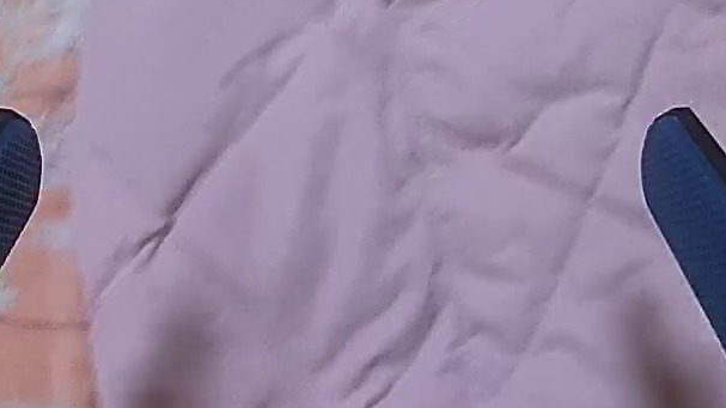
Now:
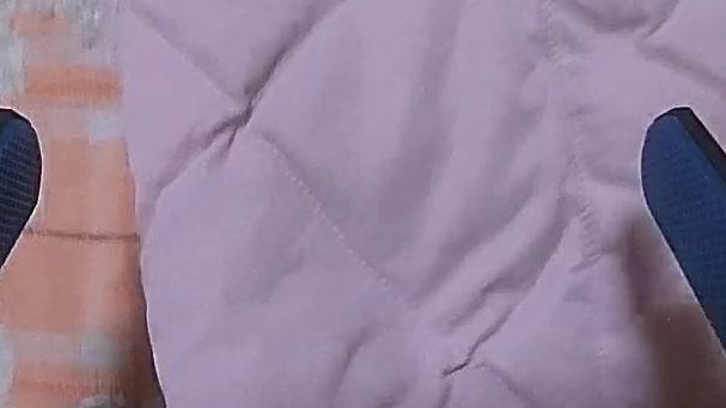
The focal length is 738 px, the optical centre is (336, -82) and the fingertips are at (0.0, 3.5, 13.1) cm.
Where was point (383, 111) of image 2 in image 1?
[276, 224]
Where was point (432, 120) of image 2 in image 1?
[316, 230]
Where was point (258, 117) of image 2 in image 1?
[177, 231]
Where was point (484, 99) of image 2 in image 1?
[361, 212]
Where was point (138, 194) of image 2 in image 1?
[86, 291]
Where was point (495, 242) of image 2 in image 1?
[375, 326]
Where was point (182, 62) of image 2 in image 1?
[116, 187]
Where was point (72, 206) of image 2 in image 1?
[37, 300]
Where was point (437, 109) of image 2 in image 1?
[320, 221]
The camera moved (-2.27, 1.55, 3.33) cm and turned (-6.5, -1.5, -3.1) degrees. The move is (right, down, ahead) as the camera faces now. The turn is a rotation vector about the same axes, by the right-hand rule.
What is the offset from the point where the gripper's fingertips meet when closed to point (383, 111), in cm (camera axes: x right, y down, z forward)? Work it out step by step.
Same point in image 1: (276, 224)
Lens distortion: too large to triangulate
Depth by eye ≈ 14.2 cm
Right of the camera = (x - centre x) × depth / focal length = (383 - 336) × 14.2 / 738 = 0.9 cm
Down from the camera = (y - centre y) × depth / focal length = (111 - (-82)) × 14.2 / 738 = 3.7 cm
From the fingertips = (right, down, depth) - fingertips = (0.9, 3.7, 14.2) - (0.0, 3.5, 13.1) = (0.9, 0.2, 1.1) cm
If I closed now, would that point be between the fingertips? maybe
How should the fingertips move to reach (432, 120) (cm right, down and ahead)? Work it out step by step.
Same point in image 1: (316, 230)
Lens distortion: significant, but it mostly cancels in the depth
Without the rotation = (316, 230) rotated by (6.5, 1.5, 3.1) degrees = (322, 134)
Shift in x = 322 - 432 = -110 px
Pixels from centre = 322 - 336 = -14 px
Depth = (focal length × move right - pixels from centre × move ahead) / shift = (738 × (-2.27) - (-14) × 3.33) / (-110) = (-1675.26 - (-46.62)) / (-110) = -1628.64 / (-110) = 14.8 cm
Right of the camera ≈ 2.0 cm
Down from the camera ≈ 4.2 cm
From the fingertips = (right, down, depth) - fingertips = (2.0, 4.2, 14.8) - (0.0, 3.5, 13.1) = (2.0, 0.7, 1.7) cm
If I closed now, would that point be between the fingertips? maybe
